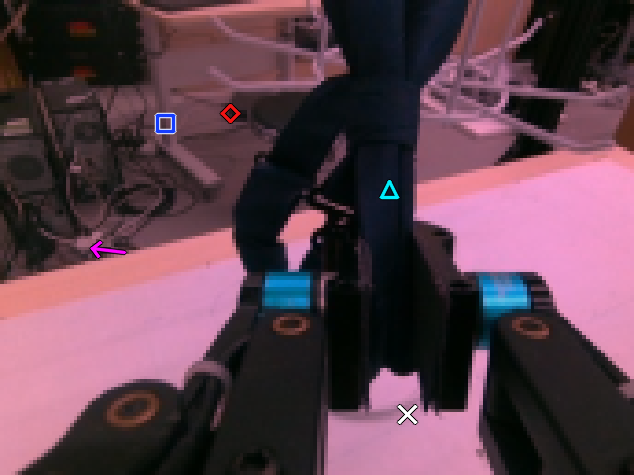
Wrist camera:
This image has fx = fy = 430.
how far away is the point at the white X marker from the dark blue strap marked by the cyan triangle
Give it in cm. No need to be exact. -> approximately 24 cm
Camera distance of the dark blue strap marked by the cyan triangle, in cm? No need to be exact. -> approximately 9 cm
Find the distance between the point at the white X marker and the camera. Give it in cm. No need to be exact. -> approximately 29 cm
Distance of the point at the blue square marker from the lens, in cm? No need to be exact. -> approximately 179 cm
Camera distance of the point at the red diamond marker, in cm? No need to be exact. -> approximately 229 cm
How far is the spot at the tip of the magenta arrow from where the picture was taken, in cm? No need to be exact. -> approximately 139 cm
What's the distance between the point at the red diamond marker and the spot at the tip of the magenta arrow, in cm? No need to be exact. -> approximately 116 cm
